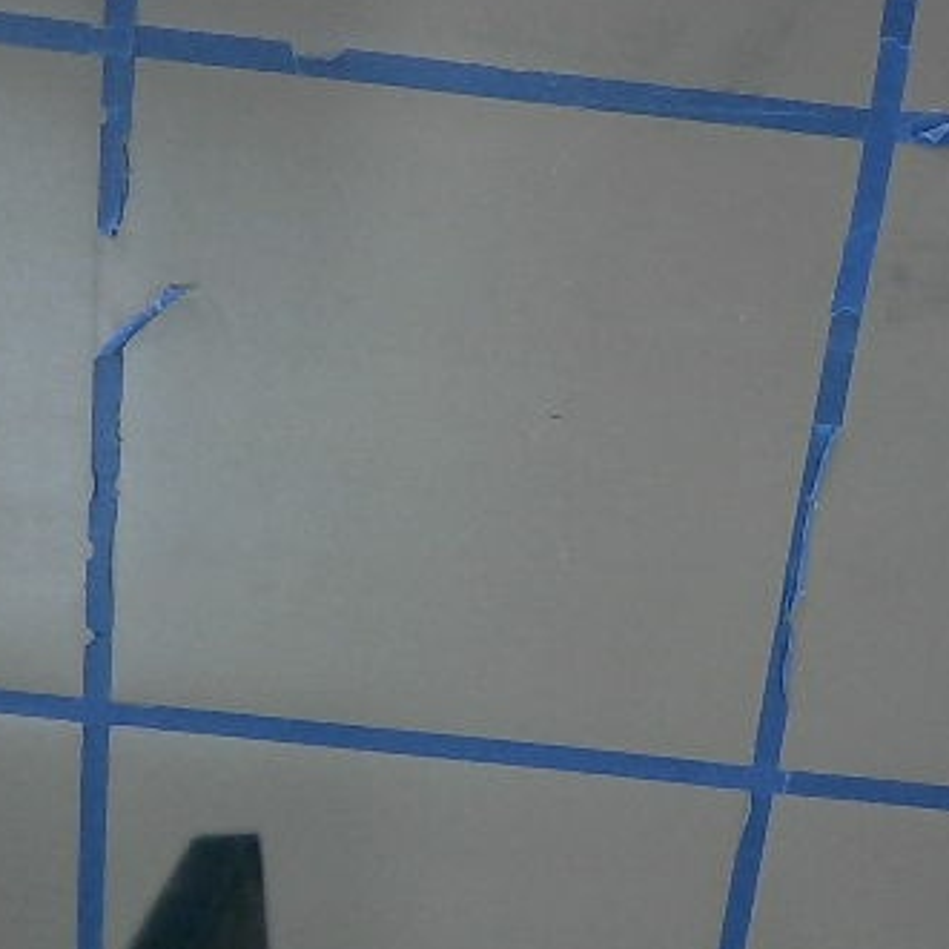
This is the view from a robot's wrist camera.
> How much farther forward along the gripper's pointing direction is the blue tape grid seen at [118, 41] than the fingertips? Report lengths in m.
~0.270 m
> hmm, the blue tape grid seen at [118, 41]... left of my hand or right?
left
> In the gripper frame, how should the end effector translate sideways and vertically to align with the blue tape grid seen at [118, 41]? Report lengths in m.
left by 0.153 m, then up by 0.135 m
